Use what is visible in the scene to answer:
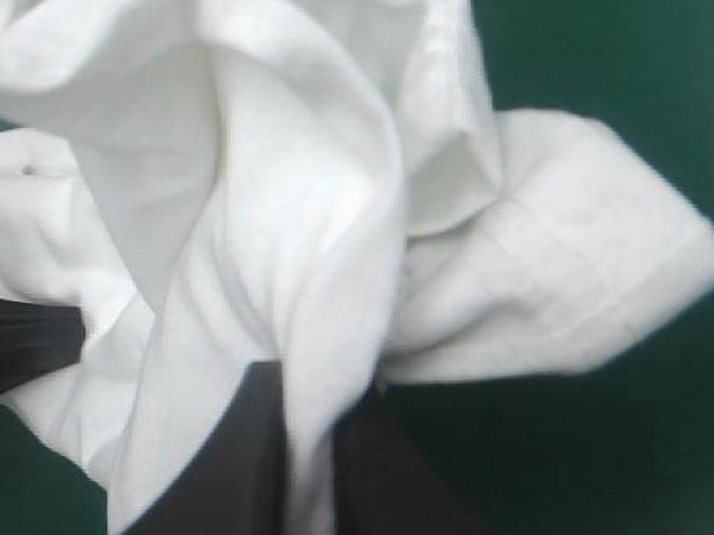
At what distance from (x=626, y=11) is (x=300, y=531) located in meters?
0.147

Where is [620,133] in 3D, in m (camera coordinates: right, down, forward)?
(0.062, -0.032, 0.190)

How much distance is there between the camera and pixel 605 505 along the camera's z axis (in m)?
0.196

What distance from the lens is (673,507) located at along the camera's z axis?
187 millimetres

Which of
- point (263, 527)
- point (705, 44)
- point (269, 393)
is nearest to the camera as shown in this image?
point (263, 527)

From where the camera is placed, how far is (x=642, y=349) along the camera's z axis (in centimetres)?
19.0

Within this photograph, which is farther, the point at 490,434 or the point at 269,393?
the point at 490,434

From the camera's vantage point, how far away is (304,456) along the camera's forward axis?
0.334 feet

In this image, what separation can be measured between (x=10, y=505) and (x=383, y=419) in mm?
322

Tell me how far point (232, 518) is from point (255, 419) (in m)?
0.021

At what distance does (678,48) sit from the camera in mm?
181

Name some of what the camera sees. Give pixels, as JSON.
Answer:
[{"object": "T-shirt", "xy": [253, 155]}]

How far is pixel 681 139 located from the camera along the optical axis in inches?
7.16

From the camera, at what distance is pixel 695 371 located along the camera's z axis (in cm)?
18.3

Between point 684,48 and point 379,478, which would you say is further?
point 684,48

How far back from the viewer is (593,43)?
19.3 centimetres

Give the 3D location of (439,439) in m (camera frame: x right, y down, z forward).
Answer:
(0.023, 0.047, 0.223)

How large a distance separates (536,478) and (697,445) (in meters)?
0.040
